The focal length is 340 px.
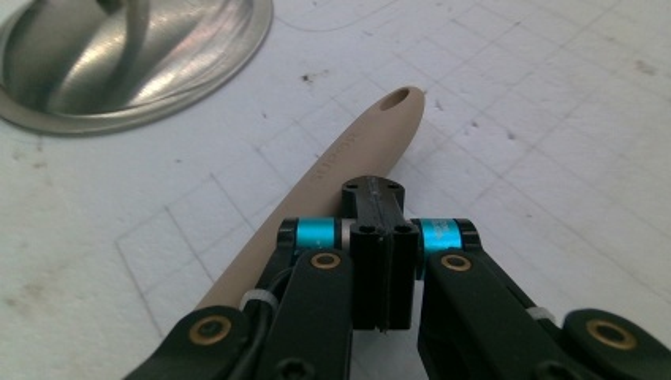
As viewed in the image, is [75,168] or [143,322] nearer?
[143,322]

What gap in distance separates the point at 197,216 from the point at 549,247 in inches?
4.68

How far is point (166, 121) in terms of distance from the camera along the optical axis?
0.146m

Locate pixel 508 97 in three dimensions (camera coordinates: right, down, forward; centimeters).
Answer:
(7.2, -3.9, 14.3)

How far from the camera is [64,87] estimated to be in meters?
0.151

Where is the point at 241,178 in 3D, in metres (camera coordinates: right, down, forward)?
(-0.035, -0.004, 0.129)

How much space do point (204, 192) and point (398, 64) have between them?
101 mm

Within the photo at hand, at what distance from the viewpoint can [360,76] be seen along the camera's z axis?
6.04 inches

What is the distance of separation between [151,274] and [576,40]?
0.668ft

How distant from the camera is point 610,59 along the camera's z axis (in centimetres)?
15.1

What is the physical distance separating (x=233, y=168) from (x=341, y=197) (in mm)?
56

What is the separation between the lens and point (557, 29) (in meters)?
0.163

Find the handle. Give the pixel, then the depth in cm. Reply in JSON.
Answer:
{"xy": [355, 143], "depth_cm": 10.3}

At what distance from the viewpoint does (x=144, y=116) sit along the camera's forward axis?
0.145 metres

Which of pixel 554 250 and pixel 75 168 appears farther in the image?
pixel 75 168

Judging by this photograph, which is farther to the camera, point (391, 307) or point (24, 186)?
point (24, 186)

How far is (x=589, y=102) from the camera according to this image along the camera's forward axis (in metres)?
0.139

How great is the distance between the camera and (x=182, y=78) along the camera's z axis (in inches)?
6.04
